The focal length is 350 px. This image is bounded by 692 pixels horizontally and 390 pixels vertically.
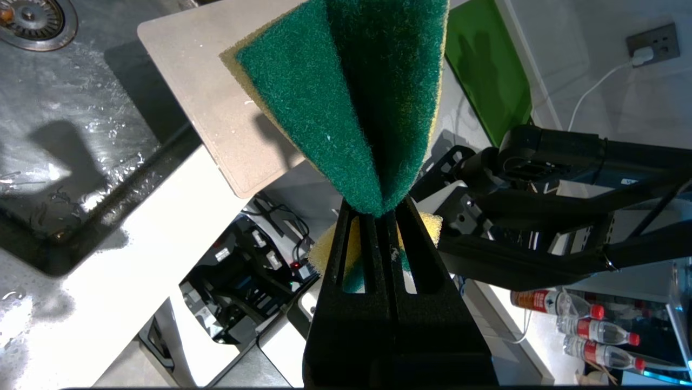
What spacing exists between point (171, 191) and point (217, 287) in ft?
2.35

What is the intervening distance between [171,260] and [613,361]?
1.25 metres

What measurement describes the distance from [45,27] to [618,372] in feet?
5.63

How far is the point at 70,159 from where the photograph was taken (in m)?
0.55

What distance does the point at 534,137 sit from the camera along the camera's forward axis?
1.905 feet

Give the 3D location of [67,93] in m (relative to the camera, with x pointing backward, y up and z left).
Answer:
(-0.552, 0.168, 0.436)

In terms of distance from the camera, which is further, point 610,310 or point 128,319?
point 610,310

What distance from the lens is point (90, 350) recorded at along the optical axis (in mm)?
382

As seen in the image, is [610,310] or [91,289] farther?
[610,310]

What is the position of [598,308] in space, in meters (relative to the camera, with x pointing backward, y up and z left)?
(-0.795, -0.247, -0.579)

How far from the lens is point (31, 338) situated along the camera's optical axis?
35.3 cm

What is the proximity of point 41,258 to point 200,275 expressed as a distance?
2.204ft

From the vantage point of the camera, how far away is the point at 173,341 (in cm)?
101.4

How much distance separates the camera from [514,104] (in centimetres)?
98.5

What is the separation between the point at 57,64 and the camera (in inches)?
21.51

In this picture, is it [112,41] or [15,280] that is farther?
[112,41]

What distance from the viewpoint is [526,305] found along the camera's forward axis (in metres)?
0.91

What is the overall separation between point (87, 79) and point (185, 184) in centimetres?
30.0

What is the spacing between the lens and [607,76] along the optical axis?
35.64 inches

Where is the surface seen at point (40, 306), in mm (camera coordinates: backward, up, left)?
(-358, -108, 309)

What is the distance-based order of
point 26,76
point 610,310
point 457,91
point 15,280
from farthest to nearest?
point 610,310 > point 457,91 > point 26,76 > point 15,280

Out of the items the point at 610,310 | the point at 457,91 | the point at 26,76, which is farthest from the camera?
the point at 610,310

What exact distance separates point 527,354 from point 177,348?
103.0 centimetres
